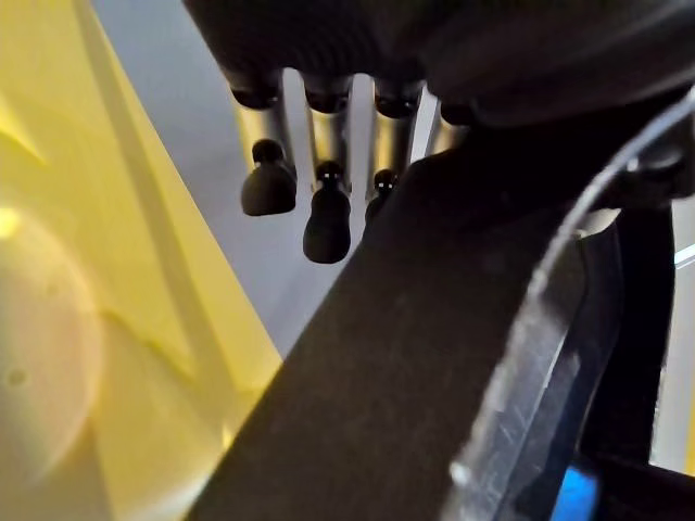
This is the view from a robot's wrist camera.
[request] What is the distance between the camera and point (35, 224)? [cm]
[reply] Around 18.5cm.
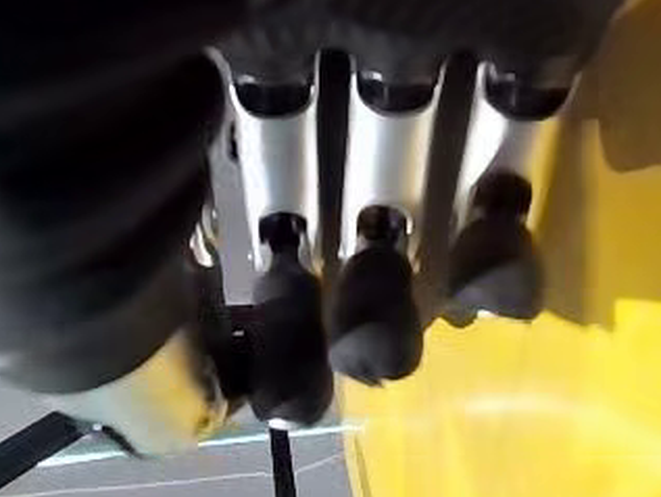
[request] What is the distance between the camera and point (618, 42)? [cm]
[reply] Around 11.0cm.
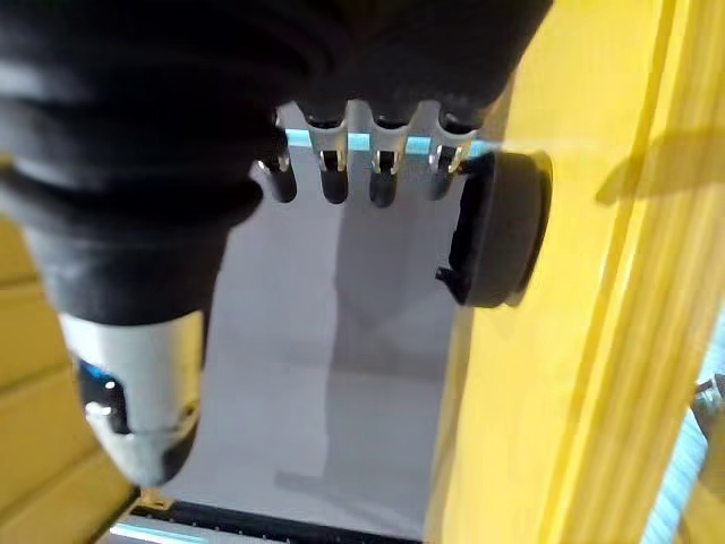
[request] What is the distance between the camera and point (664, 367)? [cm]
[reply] Around 21.7cm.
